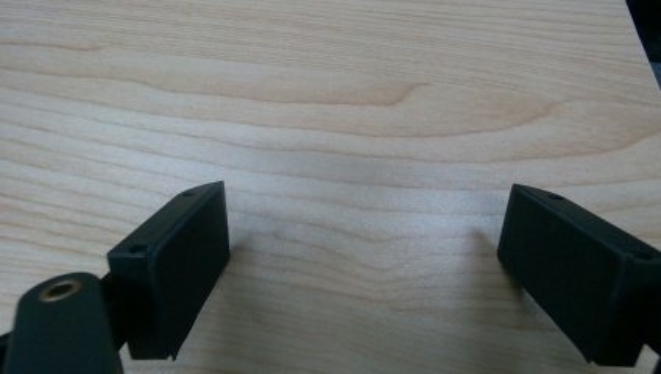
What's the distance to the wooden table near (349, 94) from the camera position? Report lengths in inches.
approx. 5.1 inches
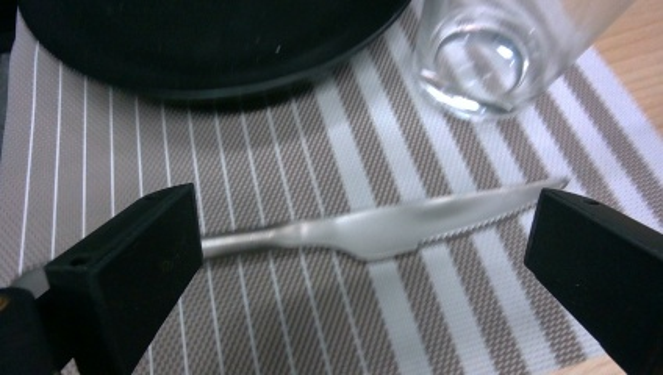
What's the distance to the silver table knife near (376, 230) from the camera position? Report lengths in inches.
approx. 5.5 inches
